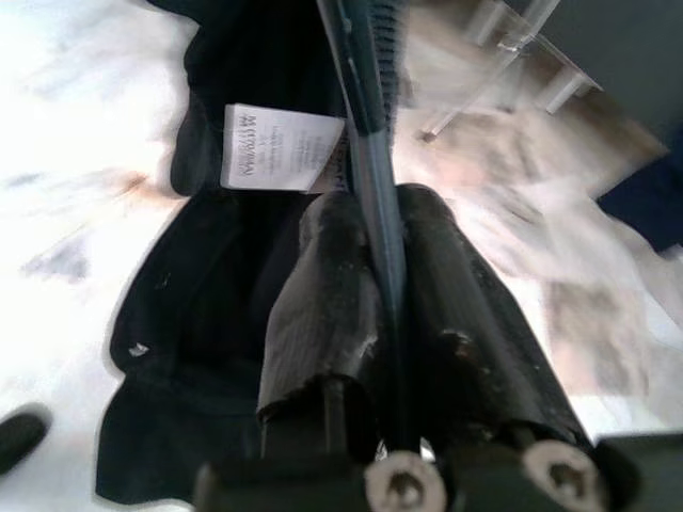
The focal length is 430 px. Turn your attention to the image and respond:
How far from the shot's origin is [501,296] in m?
0.07

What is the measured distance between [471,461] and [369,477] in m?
0.01

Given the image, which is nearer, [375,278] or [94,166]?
[375,278]

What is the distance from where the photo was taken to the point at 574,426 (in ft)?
0.22

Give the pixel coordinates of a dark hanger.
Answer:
(361, 96)

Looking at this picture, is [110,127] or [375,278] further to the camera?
[110,127]

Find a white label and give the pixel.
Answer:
(280, 146)

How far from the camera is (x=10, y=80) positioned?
95.0 centimetres

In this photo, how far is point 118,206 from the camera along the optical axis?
897 millimetres

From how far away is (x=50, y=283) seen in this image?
2.597ft

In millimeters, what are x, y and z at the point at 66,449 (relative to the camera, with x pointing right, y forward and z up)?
(-439, 679, -316)

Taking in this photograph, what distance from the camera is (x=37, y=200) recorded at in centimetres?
85.6

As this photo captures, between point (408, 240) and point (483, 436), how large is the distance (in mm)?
33

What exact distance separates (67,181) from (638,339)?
1.42 metres

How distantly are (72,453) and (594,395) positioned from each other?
3.492 ft

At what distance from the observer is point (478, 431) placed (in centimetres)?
6.9

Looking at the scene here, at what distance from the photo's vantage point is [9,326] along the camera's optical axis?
29.07 inches

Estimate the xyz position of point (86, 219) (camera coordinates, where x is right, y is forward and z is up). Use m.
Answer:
(-0.519, 0.866, 0.063)

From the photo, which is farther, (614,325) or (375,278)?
(614,325)
